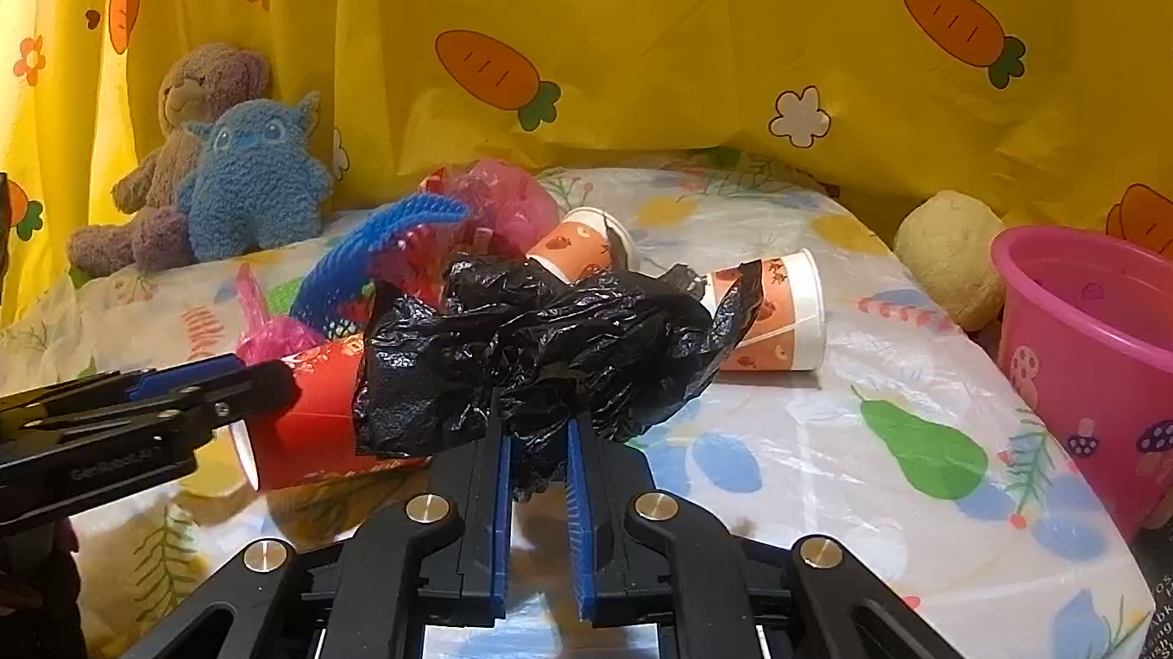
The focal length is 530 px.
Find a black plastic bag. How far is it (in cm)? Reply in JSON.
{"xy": [619, 345], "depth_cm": 12.9}
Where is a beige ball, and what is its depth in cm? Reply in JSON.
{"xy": [945, 236], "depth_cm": 39.4}
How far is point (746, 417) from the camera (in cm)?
26.0
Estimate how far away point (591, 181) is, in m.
0.584
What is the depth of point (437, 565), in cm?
6.9
